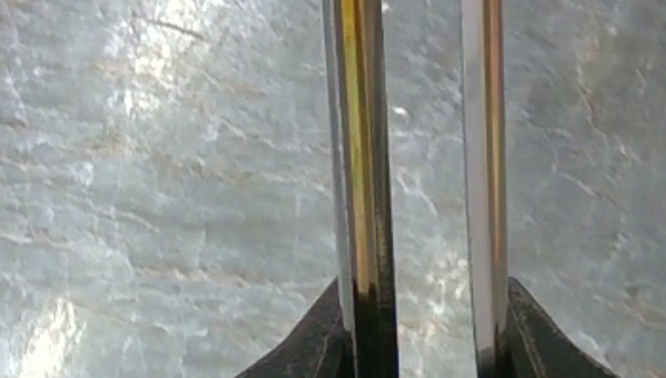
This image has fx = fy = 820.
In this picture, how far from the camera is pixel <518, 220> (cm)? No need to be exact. about 21cm
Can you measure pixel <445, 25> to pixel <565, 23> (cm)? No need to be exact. about 3cm
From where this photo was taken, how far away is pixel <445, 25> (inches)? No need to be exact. about 8in
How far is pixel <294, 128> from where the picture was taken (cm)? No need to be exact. about 21cm
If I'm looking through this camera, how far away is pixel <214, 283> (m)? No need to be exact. about 0.24m
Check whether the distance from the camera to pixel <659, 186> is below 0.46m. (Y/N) Y
